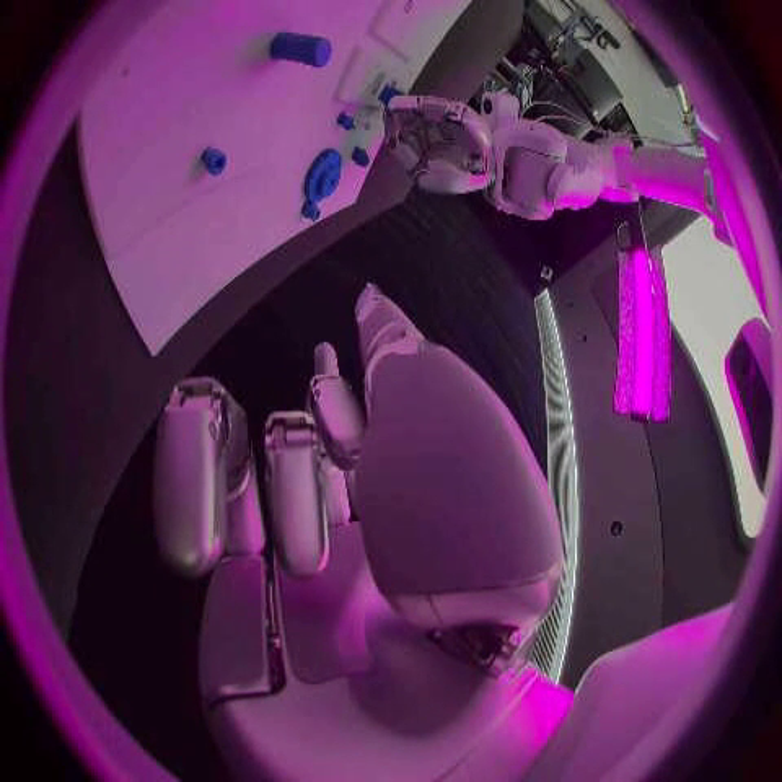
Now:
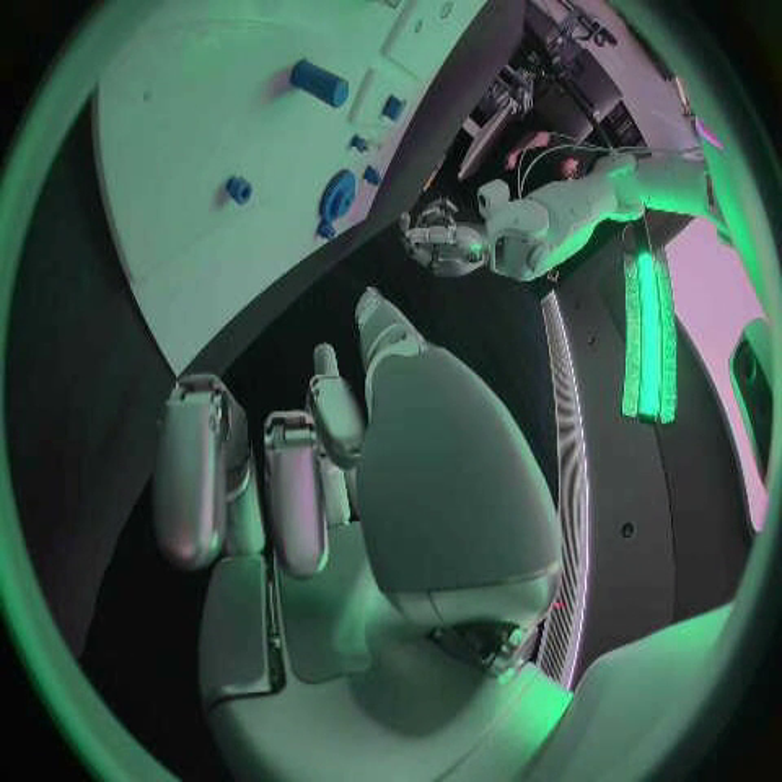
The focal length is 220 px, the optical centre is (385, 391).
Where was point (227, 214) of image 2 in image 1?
[203, 186]
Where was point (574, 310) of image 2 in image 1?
[566, 308]
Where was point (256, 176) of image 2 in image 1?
[233, 147]
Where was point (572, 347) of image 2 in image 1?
[564, 344]
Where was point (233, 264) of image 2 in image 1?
[209, 241]
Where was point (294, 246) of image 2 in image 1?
[275, 226]
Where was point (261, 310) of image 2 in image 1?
[242, 293]
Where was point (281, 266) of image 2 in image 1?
[262, 246]
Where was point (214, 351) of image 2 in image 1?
[187, 334]
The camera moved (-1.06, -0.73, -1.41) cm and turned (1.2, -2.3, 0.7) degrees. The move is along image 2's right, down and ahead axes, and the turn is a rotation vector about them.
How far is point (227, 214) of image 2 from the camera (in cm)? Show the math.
Match in image 1: (203, 186)
Lens distortion: too large to triangulate
Depth ≈ 11.5 cm
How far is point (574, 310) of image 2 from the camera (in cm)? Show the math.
Match in image 1: (566, 308)
Lens distortion: too large to triangulate
Depth ≈ 177.8 cm
